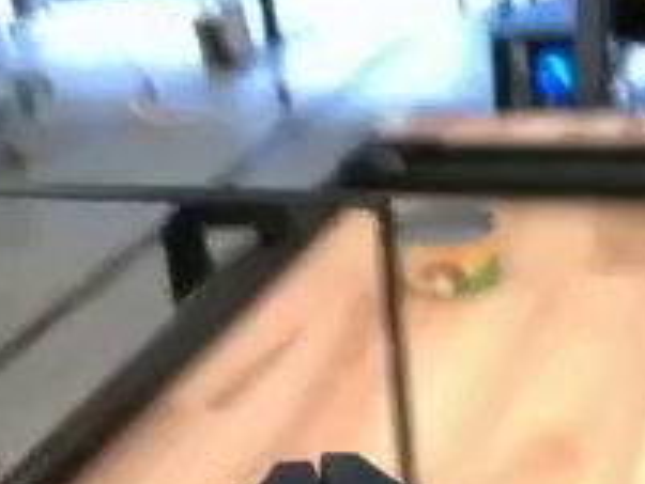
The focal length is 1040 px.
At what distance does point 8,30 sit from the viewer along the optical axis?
511.0cm

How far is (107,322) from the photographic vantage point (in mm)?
2533

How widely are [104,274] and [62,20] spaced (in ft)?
8.635

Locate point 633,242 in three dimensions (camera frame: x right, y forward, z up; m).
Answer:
(0.190, 0.668, -0.001)

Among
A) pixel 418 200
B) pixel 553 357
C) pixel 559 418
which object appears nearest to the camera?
pixel 559 418

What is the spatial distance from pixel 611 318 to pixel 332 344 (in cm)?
15.2

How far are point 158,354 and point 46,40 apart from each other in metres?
4.662

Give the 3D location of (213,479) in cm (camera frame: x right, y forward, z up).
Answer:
(-5.2, 48.2, -11.2)

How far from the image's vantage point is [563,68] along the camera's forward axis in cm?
258.5

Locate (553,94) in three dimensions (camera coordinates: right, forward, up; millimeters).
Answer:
(539, 2571, 345)

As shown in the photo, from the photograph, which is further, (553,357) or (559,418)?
(553,357)

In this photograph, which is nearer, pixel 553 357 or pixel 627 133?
pixel 553 357

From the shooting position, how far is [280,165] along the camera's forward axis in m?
3.311

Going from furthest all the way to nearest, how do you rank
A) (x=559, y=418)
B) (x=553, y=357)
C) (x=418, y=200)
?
(x=418, y=200) → (x=553, y=357) → (x=559, y=418)

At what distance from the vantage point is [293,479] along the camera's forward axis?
98mm

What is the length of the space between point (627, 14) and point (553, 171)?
412 millimetres

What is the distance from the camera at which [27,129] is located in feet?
13.533

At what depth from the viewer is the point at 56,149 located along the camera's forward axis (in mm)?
3847

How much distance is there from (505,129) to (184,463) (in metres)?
0.471

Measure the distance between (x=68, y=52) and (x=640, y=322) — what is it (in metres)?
4.522

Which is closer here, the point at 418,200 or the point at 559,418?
the point at 559,418

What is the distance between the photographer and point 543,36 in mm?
2604

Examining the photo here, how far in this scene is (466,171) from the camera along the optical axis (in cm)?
78.1
